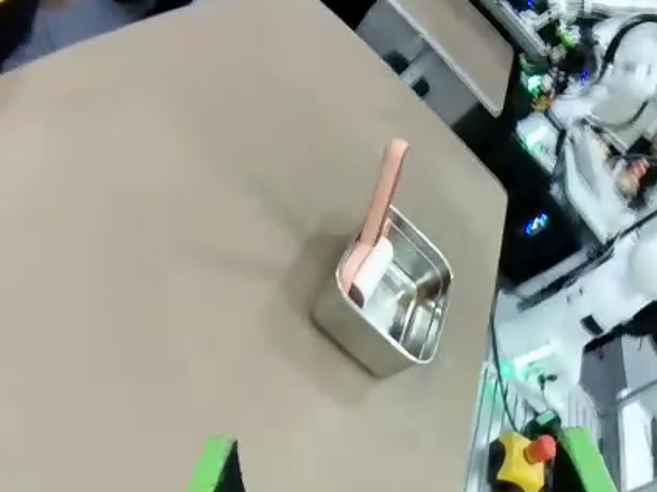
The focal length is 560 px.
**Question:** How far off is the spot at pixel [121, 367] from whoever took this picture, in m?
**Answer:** approximately 0.372 m

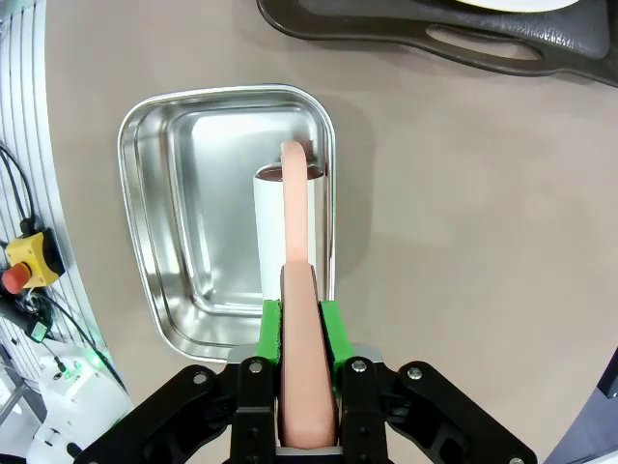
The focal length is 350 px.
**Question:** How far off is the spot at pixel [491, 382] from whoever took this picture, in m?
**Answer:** approximately 0.309 m

